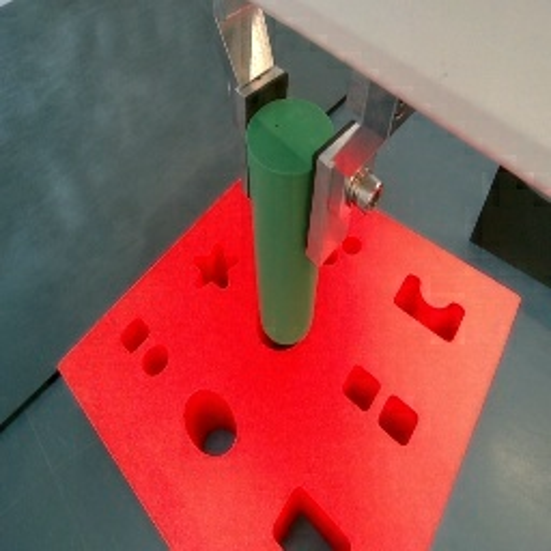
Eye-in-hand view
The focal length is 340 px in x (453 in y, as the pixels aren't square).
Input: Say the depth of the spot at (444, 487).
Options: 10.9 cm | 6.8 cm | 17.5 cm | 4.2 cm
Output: 17.5 cm
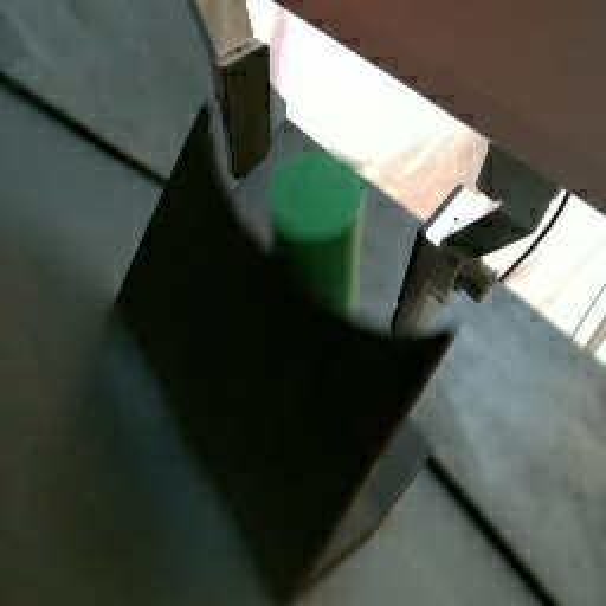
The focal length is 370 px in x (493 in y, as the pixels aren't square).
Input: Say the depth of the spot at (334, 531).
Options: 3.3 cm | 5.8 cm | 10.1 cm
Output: 10.1 cm
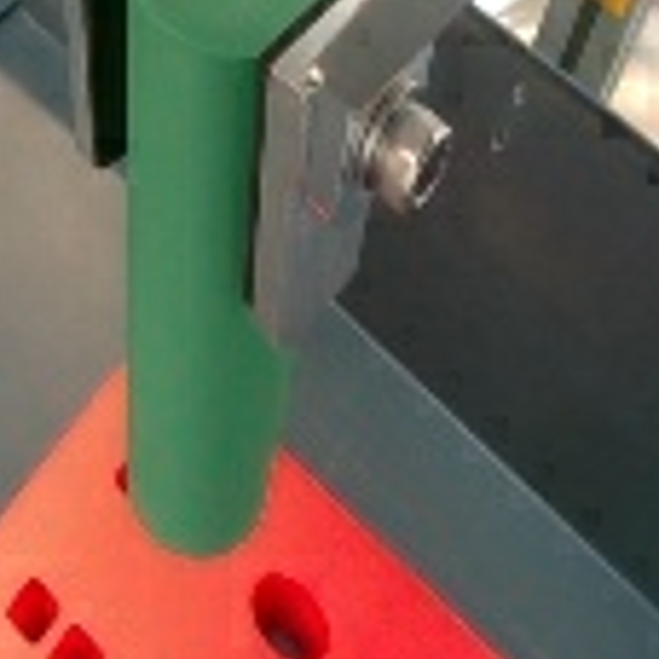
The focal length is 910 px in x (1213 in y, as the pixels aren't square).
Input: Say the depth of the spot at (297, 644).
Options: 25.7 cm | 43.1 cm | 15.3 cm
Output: 43.1 cm
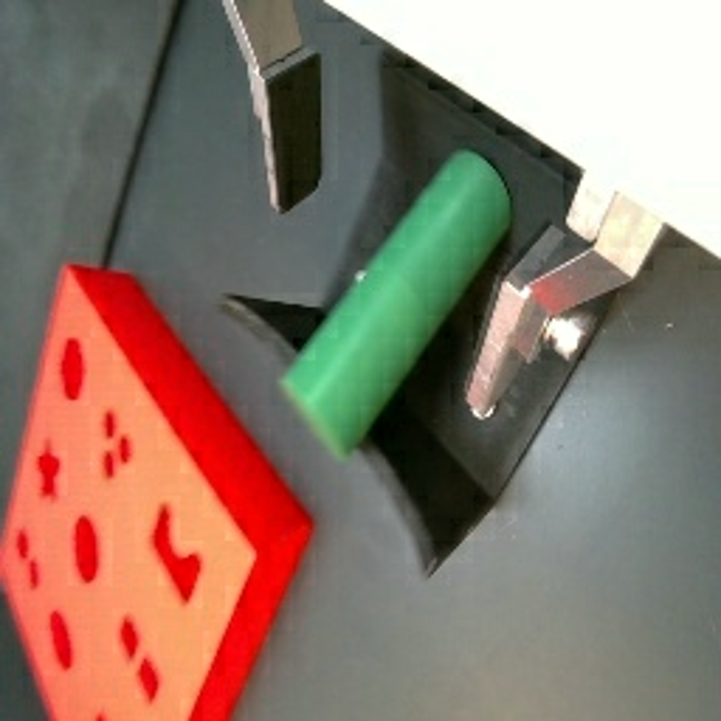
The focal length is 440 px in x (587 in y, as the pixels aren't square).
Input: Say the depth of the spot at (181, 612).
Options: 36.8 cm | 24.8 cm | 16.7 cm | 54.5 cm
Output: 24.8 cm
